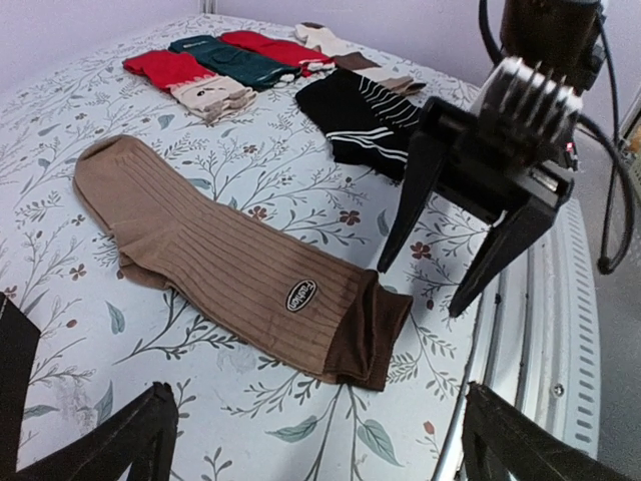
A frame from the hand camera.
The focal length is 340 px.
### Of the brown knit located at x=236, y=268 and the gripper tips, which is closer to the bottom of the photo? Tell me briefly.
The gripper tips are nearer the bottom of the photo than the brown knit located at x=236, y=268.

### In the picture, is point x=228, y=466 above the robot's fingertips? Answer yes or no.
No.

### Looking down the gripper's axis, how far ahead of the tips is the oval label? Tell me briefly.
0.116 metres from the fingertips.

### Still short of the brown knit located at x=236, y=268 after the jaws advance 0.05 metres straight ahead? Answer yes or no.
yes

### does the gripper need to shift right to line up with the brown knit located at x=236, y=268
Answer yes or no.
no

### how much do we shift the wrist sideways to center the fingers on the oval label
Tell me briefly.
Looks like 0.009 metres left.

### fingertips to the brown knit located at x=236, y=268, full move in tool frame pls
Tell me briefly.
You'd move 0.054 metres left, 0.026 metres down and 0.126 metres forward.

